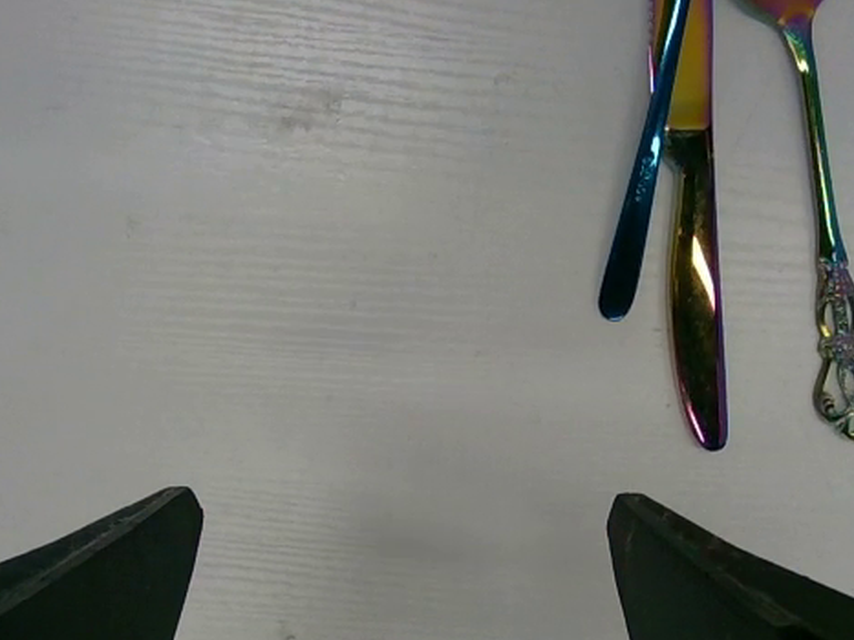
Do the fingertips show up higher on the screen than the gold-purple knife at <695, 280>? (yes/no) No.
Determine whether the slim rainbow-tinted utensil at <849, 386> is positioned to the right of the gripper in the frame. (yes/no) yes
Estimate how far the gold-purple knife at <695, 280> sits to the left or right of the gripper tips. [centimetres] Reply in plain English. Best guess: 9.3 cm right.
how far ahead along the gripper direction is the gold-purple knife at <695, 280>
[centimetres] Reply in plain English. 10.5 cm from the fingertips.
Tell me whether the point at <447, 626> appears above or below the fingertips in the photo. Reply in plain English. The point at <447, 626> appears below the fingertips in the photo.
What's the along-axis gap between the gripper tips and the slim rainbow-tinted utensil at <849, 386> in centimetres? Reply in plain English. Still 8.5 cm.
